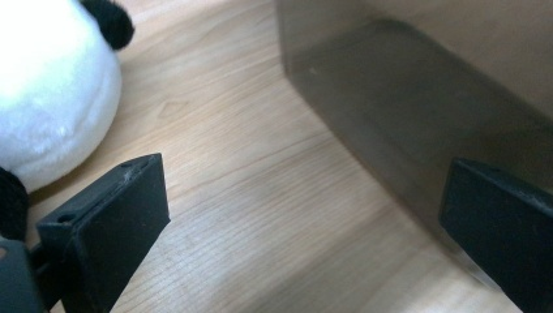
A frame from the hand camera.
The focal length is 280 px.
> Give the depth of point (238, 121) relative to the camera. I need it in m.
Roughly 0.18 meters.
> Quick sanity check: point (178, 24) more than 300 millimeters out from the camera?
no
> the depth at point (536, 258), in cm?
Somewhere near 6 centimeters.
